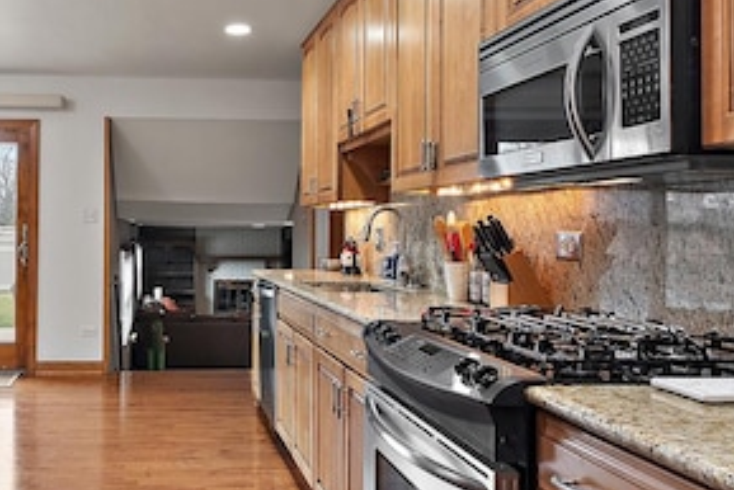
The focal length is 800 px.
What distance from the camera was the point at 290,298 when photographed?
3820mm

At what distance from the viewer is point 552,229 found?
274 centimetres

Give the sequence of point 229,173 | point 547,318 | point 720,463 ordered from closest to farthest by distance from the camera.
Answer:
point 720,463
point 547,318
point 229,173

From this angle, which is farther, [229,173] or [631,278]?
[229,173]

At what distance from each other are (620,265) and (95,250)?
4541mm

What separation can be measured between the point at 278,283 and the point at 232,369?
248 cm

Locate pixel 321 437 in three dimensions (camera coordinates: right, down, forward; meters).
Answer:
(-0.19, 0.72, 3.06)

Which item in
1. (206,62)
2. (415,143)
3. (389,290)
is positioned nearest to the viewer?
(415,143)

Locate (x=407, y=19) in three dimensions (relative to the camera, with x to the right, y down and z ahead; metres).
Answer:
(0.14, -0.86, 3.10)

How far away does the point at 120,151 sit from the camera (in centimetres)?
620

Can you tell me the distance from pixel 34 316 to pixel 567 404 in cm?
531

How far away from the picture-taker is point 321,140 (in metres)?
4.59

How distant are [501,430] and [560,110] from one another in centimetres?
86

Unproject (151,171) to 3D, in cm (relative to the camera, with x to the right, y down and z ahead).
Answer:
(-179, -61, 639)

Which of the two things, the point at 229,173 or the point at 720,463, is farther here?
the point at 229,173

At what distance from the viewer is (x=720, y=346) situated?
70.6 inches

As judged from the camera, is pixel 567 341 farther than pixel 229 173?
No

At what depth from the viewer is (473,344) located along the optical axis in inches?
75.0

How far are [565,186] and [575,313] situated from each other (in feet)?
1.21

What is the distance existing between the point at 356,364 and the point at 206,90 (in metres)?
4.16

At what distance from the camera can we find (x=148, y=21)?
14.4 feet

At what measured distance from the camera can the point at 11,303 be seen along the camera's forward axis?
5933 millimetres

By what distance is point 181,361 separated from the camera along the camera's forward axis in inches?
257
